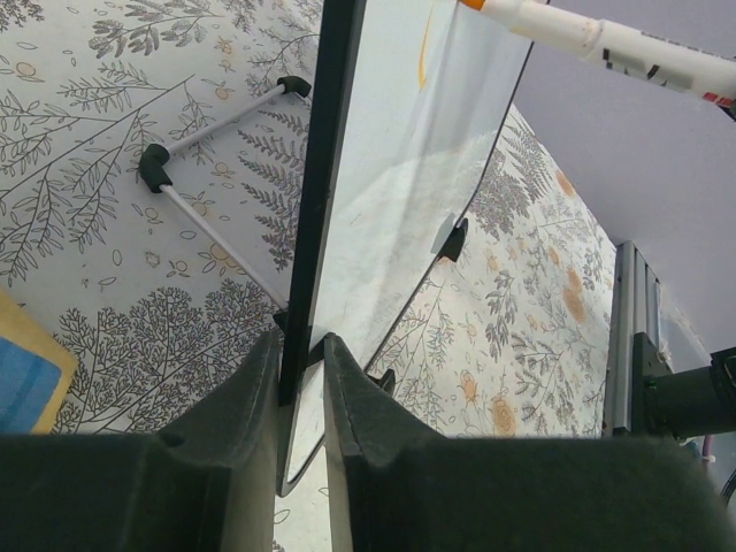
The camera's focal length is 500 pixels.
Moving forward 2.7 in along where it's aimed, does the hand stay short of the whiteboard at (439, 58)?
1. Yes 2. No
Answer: 2. No
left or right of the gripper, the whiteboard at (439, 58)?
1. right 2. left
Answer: 1. right
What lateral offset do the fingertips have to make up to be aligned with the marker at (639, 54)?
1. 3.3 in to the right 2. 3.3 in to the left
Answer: 1. 3.3 in to the right
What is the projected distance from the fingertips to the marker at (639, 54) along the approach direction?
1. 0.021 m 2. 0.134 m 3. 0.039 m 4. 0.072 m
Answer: 3. 0.039 m
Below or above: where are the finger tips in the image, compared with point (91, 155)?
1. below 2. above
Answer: 1. below
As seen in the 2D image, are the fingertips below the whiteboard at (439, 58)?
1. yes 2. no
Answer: 1. yes
